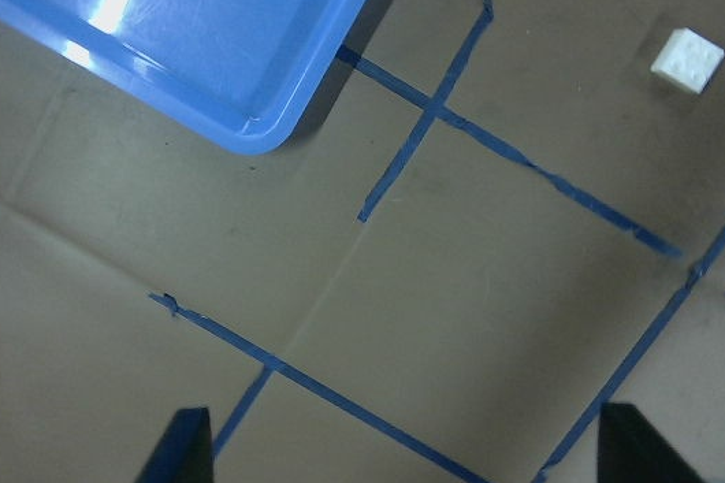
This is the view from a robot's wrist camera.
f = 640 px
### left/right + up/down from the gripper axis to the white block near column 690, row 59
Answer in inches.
right: 8.6 inches; up: 4.6 inches

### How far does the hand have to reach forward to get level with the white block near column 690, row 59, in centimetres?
29.1 centimetres

